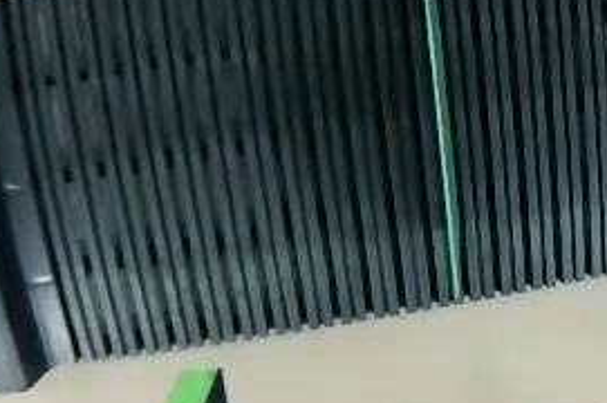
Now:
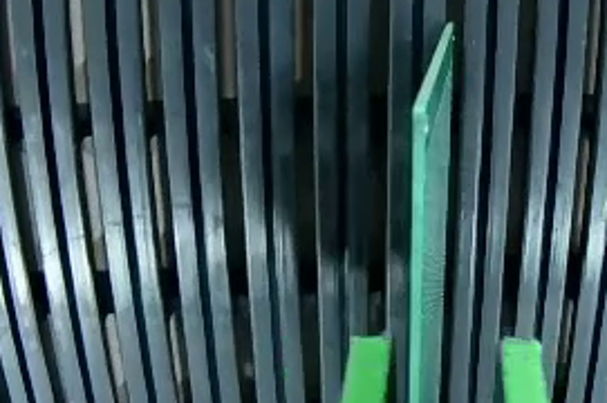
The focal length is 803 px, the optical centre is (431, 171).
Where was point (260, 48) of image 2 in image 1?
[318, 3]
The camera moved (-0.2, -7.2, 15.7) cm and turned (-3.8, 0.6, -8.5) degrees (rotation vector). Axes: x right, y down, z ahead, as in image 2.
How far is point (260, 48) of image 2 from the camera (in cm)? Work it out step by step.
Same point in image 1: (318, 3)
Lens distortion: small
Without the rotation = (318, 3) rotated by (3.8, -0.6, 8.5) degrees = (338, -69)
Parallax in y = -69 - 48 = -117 px
Pixels from centre = -69 - 171 = -240 px
Depth = (focal length * move down - pixels from centre * move ahead) / parallax = (803 * (-7.2) - (-240) * 15.7) / (-117) = (-5781.6 - (-3768)) / (-117) = -2013.6 / (-117) = 17.2 cm
